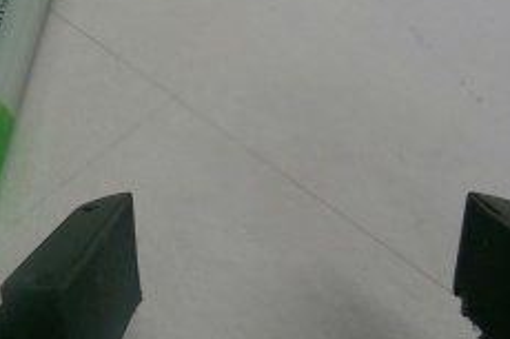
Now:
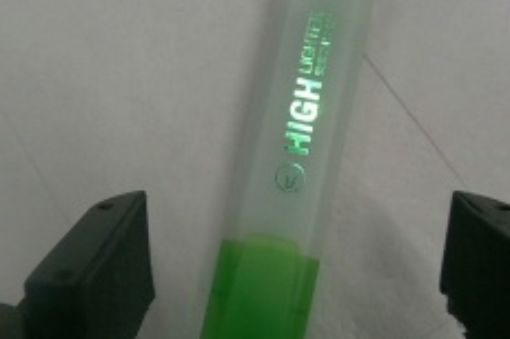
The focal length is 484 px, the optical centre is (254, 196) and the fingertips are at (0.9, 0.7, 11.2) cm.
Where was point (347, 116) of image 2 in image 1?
[37, 41]
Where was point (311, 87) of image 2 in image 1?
out of view
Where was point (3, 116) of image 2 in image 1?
out of view
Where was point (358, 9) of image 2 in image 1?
out of view
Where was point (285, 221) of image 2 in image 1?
out of view
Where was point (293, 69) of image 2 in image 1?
out of view
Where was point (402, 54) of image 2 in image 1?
[82, 8]
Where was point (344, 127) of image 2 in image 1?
[36, 47]
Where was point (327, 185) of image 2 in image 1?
[13, 65]
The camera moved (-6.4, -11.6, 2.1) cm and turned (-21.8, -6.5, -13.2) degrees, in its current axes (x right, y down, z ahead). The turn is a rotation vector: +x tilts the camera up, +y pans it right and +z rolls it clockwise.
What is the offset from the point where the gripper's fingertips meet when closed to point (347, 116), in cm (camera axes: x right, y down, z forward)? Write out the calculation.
Match in image 1: (37, 41)
Lens distortion: small
Without the rotation = (37, 41) rotated by (21.8, 6.5, 13.2) degrees = (128, -243)
Shift in y = -243 − 116 = -359 px
Pixels from centre = -243 − 196 = -439 px
Depth = (focal length × move down − pixels from centre × move ahead) / shift = (484 × (-11.6) − (-439) × 2.1) / (-359) = (-5614.4 − (-921.9)) / (-359) = -4692.5 / (-359) = 13.1 cm
Right of the camera = (x − centre x) × depth / focal length = (347 − 254) × 13.1 / 484 = 2.5 cm
Down from the camera = (y − centre y) × depth / focal length = (116 − 196) × 13.1 / 484 = -2.2 cm
Offset = (right, down, depth) − fingertips = (2.5, -2.2, 13.1) − (0.9, 0.7, 11.2) = (1.6, -2.9, 1.9) cm
Would closing now pinch that exact spot? no
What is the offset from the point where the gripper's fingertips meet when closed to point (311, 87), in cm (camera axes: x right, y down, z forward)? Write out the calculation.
Match in image 1: out of view, so can't triangulate
Estimated depth ≈ 11.9 cm
Right of the camera = (x − centre x) × depth / focal length = (311 − 254) × 11.9 / 484 = 1.4 cm
Down from the camera = (y − centre y) × depth / focal length = (87 − 196) × 11.9 / 484 = -2.7 cm
Offset = (right, down, depth) − fingertips = (1.4, -2.7, 11.9) − (0.9, 0.7, 11.2) = (0.5, -3.4, 0.7) cm
Would closing now pinch that exact spot? no
